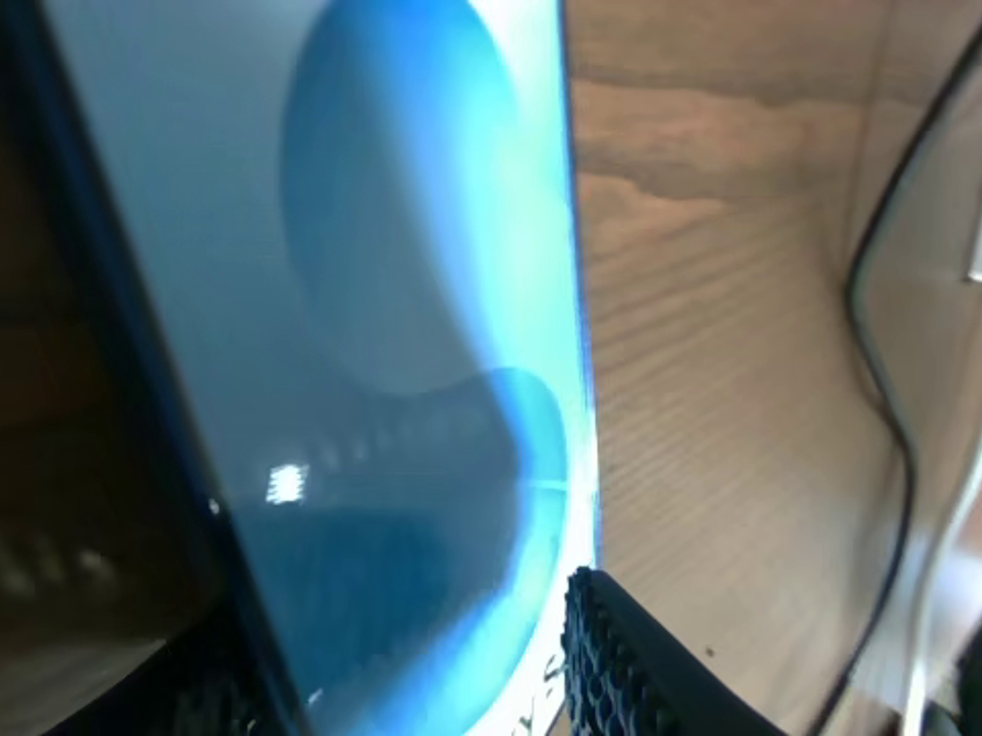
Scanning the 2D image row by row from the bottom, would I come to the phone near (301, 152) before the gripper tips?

no

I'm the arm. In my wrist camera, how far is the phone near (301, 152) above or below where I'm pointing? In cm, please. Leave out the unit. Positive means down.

-6.2

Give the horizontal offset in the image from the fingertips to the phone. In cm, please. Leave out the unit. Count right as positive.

-1.3

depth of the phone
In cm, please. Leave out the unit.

7.0

